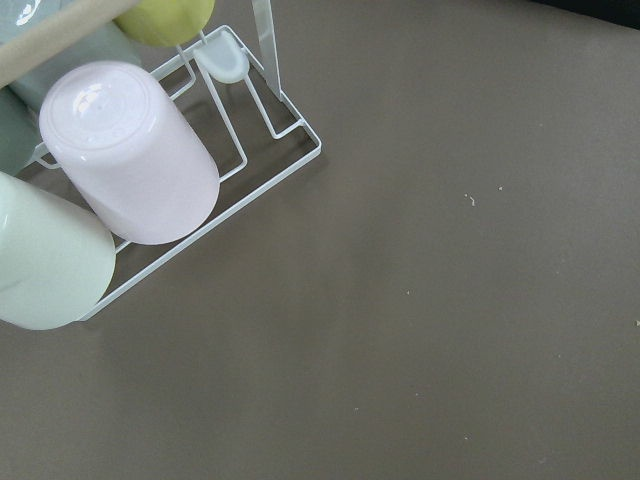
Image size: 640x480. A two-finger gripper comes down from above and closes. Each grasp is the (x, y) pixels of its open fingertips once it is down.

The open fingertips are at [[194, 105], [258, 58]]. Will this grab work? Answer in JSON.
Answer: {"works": true}

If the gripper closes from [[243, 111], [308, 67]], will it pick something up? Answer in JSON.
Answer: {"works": false, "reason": "finger_hits_object"}

